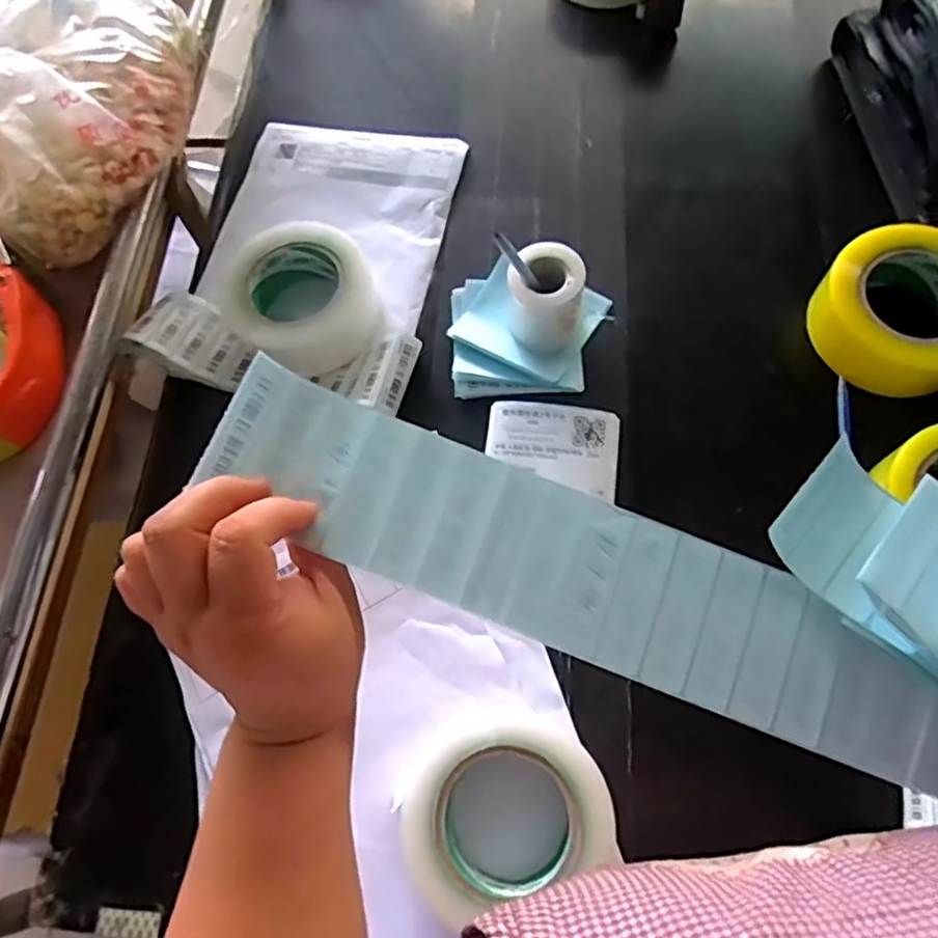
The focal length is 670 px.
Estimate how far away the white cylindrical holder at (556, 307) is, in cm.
53.2
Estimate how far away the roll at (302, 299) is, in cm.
56.6
